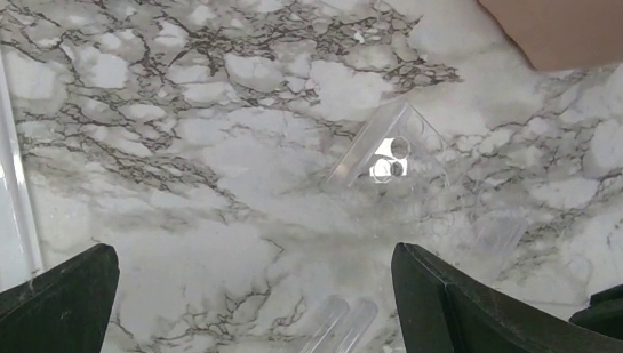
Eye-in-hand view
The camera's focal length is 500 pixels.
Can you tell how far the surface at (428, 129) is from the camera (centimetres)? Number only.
37.5
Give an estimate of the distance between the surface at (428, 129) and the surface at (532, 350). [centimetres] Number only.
31.2
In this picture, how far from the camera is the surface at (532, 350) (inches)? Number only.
2.9
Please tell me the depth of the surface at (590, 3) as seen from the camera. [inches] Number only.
12.9
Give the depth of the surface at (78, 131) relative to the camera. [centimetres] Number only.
28.0
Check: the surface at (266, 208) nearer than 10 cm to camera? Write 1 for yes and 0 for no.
0
